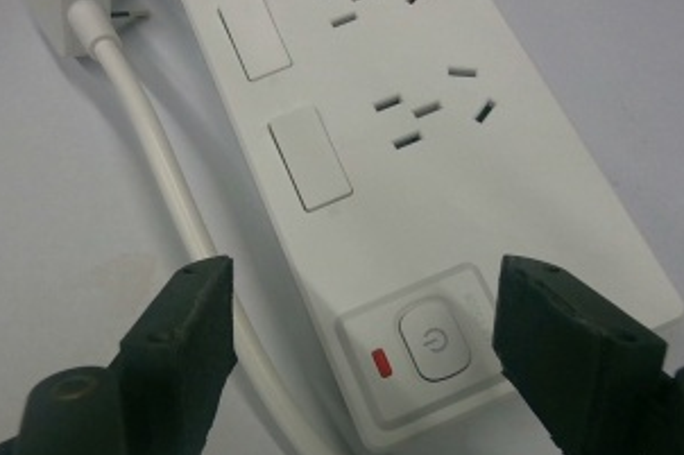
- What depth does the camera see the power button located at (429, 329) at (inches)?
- 4.7 inches
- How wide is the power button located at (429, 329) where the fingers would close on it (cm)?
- 1.3 centimetres
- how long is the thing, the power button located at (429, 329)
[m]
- 0.018 metres
